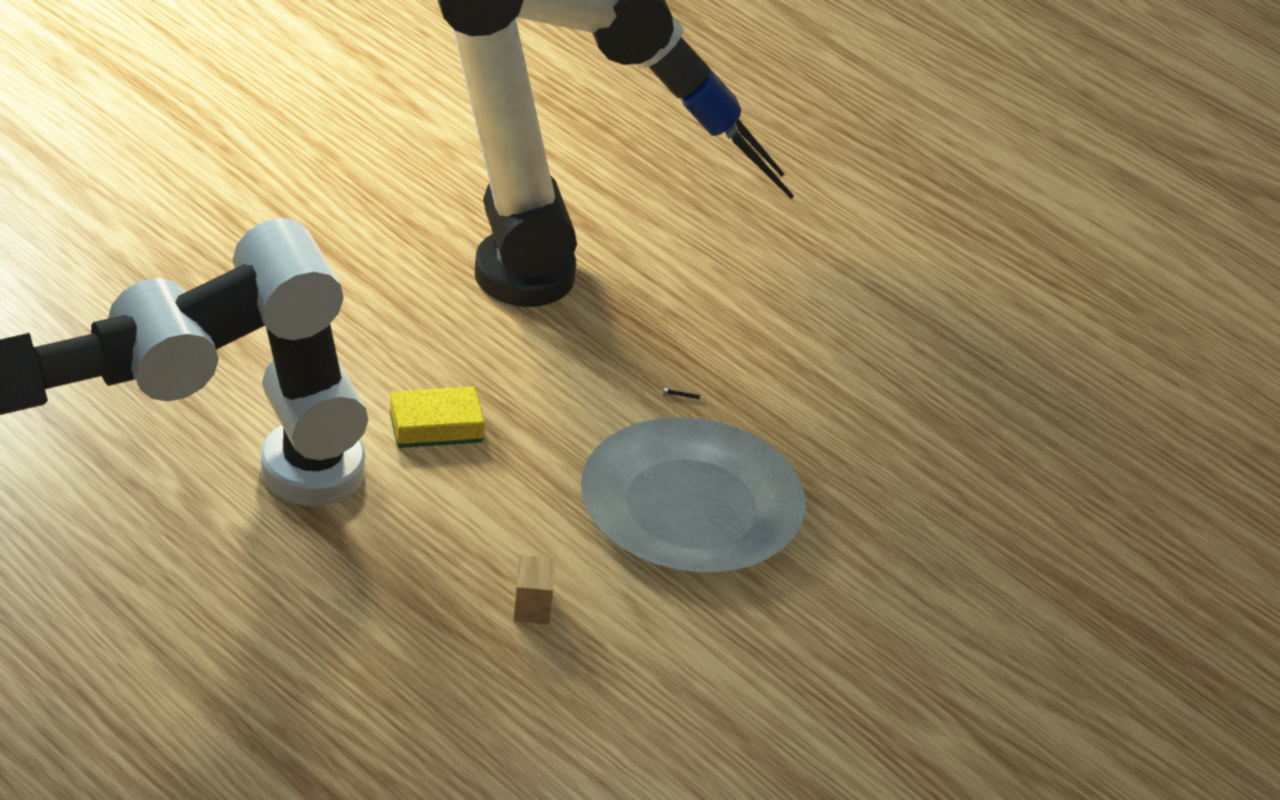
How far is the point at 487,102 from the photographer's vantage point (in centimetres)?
327.3

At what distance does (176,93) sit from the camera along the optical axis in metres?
3.742

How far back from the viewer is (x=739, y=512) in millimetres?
3209

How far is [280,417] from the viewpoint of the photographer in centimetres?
309.2

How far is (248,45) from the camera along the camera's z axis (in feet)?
12.628

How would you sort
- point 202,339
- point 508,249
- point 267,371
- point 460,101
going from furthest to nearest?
point 460,101 > point 508,249 > point 267,371 > point 202,339

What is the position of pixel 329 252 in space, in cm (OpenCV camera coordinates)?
(-40.5, -19.2, 350.9)

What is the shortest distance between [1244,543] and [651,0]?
98.5 cm

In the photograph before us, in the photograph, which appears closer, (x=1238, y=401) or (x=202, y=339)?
(x=202, y=339)

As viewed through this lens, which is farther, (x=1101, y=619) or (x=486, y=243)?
(x=486, y=243)

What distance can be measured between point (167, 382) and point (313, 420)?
202 millimetres

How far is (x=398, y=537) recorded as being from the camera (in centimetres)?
312.2

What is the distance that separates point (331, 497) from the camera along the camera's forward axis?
3.140 metres

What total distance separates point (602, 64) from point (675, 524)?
0.969 metres

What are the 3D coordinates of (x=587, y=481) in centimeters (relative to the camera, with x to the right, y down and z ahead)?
(-6.2, 9.7, 319.7)

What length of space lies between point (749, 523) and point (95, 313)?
2.848 feet

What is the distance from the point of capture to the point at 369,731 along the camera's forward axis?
2892 millimetres
